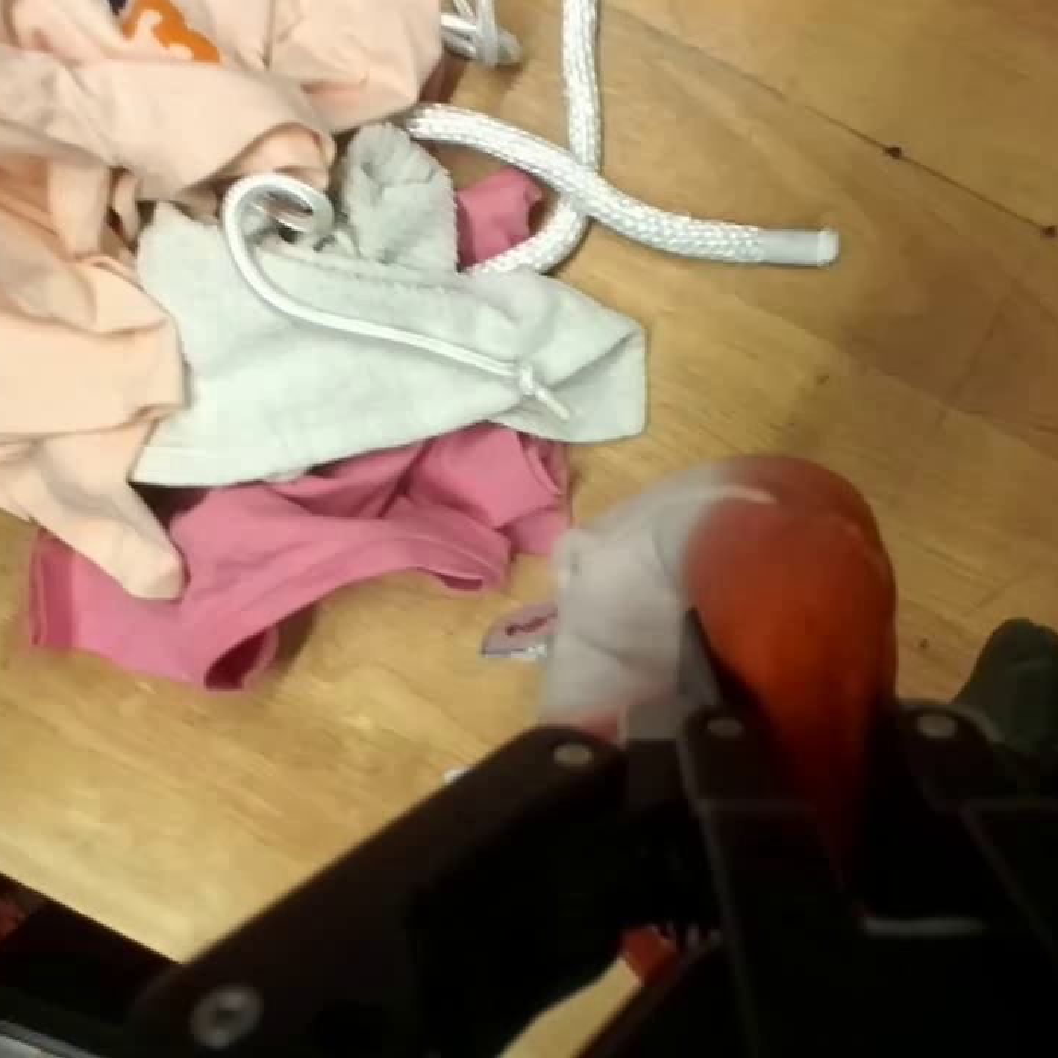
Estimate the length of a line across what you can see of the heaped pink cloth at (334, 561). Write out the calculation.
True size: about 22.8 cm
Edge pixels: (33, 634), (563, 507)
Size in pixels = sqrt((563 - 33)^2 + (634 - 507)^2) = 545 px
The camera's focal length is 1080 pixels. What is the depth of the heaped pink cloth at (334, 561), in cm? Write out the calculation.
Depth = focal length * true size / size in pixels = 1080 * 22.8 / 545 = 45.2 cm
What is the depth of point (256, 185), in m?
0.353
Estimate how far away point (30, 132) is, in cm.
33.8
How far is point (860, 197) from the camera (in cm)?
42.4
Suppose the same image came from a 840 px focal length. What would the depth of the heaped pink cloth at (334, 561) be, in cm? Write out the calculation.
Depth = focal length * true size / size in pixels = 840 * 22.8 / 545 = 35.1 cm
